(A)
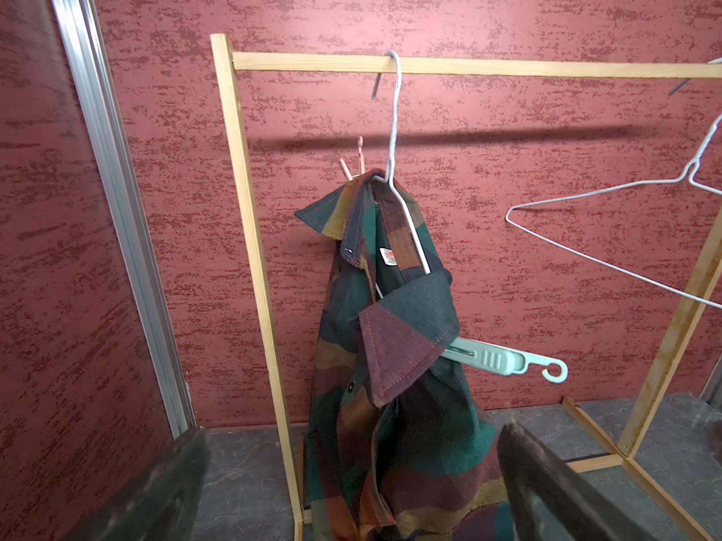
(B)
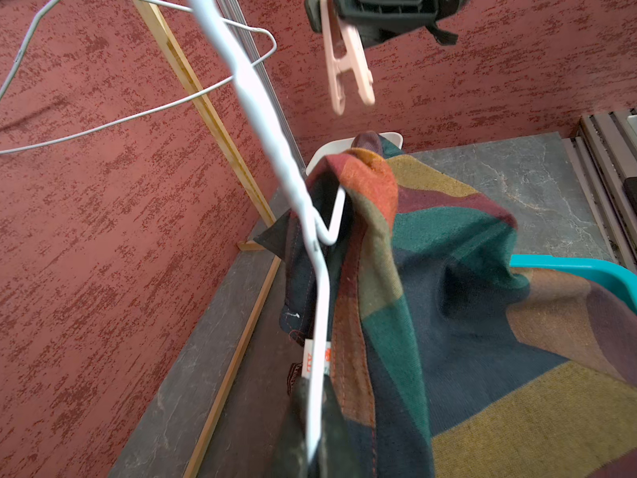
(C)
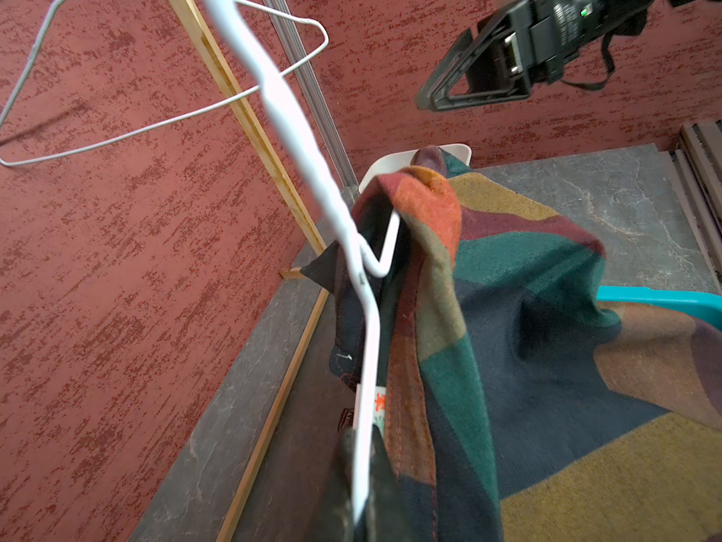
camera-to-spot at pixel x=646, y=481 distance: 160 mm.
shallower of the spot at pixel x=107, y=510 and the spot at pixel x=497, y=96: The spot at pixel x=497, y=96.
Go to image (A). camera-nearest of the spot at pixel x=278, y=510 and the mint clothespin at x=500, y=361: The mint clothespin at x=500, y=361.
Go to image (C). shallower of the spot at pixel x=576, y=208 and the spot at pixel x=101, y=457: The spot at pixel x=101, y=457.
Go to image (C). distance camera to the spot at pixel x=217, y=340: 569 mm.
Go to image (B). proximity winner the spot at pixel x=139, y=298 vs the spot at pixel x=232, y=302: The spot at pixel x=139, y=298.
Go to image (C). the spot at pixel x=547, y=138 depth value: 666 mm.
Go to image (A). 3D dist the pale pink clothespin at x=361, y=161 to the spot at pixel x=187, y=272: 349 mm.
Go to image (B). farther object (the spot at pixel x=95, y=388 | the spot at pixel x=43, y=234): The spot at pixel x=95, y=388.
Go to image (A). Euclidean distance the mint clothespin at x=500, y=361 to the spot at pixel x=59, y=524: 531 mm.
